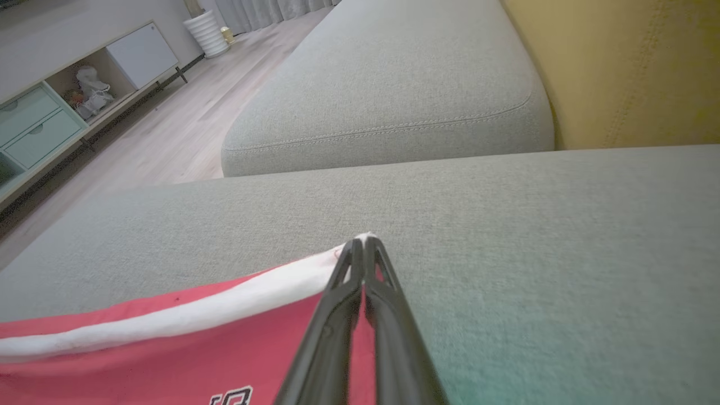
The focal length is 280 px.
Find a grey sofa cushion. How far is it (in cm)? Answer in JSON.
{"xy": [394, 84], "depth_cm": 42.0}
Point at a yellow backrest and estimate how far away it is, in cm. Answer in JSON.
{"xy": [635, 67], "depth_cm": 25.2}
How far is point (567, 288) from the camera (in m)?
0.144
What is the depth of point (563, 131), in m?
0.376
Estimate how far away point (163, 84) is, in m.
2.519
